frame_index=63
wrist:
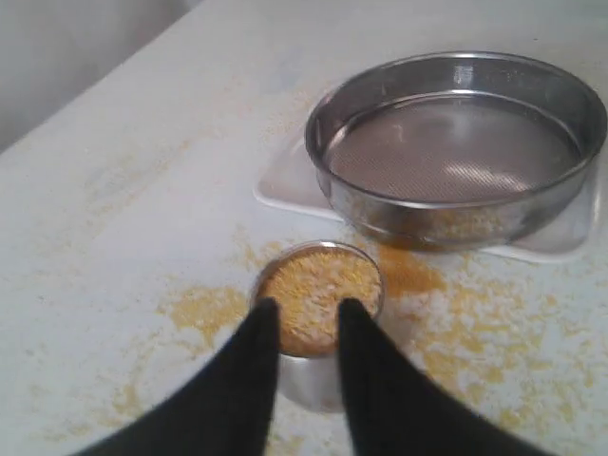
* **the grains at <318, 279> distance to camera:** 9.1 inches
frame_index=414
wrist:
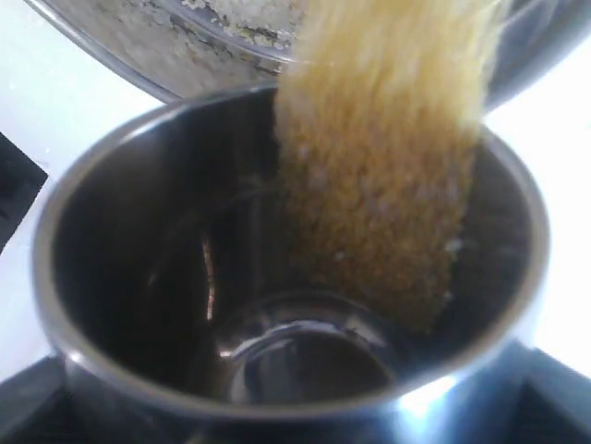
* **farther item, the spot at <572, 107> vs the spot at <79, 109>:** The spot at <79, 109>
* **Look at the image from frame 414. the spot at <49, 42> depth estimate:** 12.8 inches
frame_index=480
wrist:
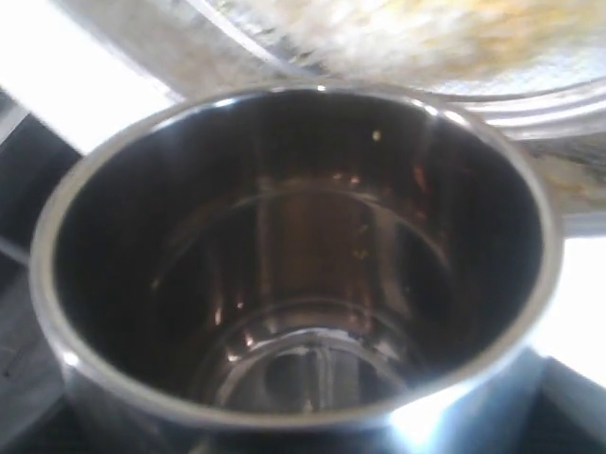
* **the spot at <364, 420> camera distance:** 2.3 inches
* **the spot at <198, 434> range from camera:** 2.3 inches
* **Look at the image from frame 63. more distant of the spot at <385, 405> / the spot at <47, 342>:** The spot at <47, 342>
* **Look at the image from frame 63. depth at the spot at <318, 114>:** 14.7 inches
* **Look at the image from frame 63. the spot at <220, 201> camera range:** 15.9 inches
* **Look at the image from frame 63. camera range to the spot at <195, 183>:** 17.0 inches
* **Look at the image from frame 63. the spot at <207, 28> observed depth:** 28.7 inches
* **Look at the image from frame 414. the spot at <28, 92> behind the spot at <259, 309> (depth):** 10.9 inches
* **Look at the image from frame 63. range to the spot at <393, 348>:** 3.6 inches
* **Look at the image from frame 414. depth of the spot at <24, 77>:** 15.6 inches
